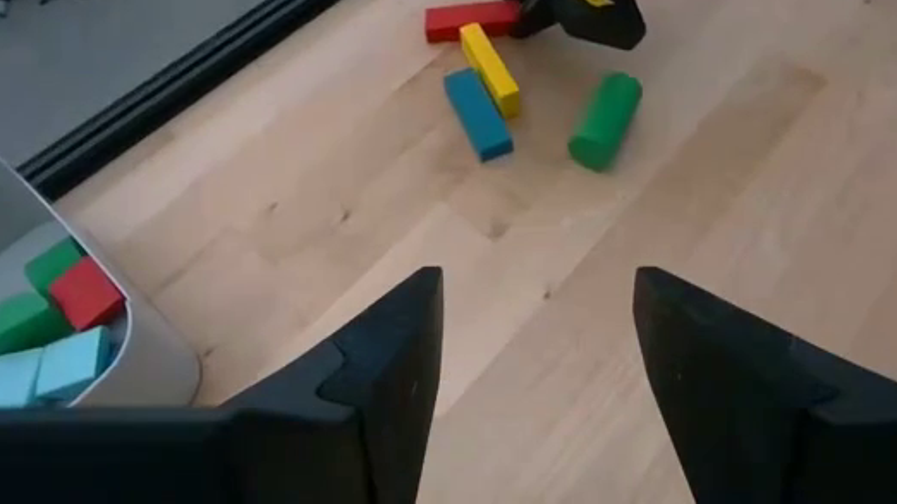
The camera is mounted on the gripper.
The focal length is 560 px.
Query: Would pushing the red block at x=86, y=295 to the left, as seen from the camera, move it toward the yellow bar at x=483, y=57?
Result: No
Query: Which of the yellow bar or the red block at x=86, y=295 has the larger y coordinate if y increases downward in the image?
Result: The red block
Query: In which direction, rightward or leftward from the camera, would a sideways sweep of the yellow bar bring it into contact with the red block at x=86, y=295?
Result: Leftward
